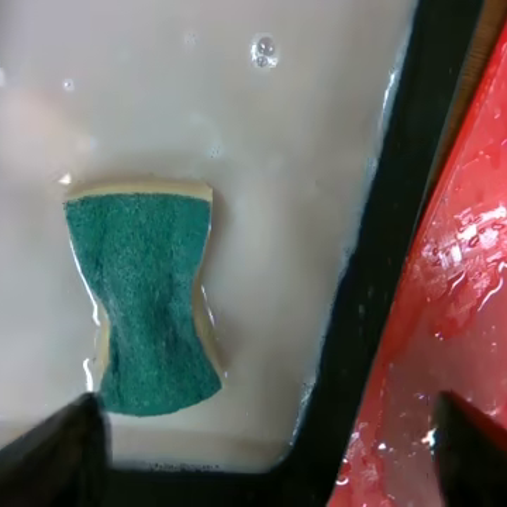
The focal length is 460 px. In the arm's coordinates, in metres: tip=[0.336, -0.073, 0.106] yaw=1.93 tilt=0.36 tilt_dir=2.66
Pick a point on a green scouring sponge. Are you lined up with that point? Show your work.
Green scouring sponge: pixel (147, 302)
Spot straight below the gripper: (201, 276)
Offset right in the image: about -0.024 m
Offset up in the image: about -0.003 m
Image right, in the arm's axes = (cos(yaw), sin(yaw)) = (cos(1.93), sin(1.93)) = (-0.352, 0.936)
Image up, in the arm's axes = (-sin(yaw), cos(yaw)) = (-0.936, -0.352)
Move = offset right * image right + offset up * image up = -0.024 * (-0.352, 0.936) + (-0.003) * (-0.936, -0.352) = (0.011, -0.021) m
Goal = tip + move = (0.336, -0.073) + (0.011, -0.021) = (0.347, -0.094) m
Length of the move = sqrt(0.011^2 + (-0.021)^2) = 0.024 m
Lined up (within 0.02 m)? 0.024 >= 0.02, so no
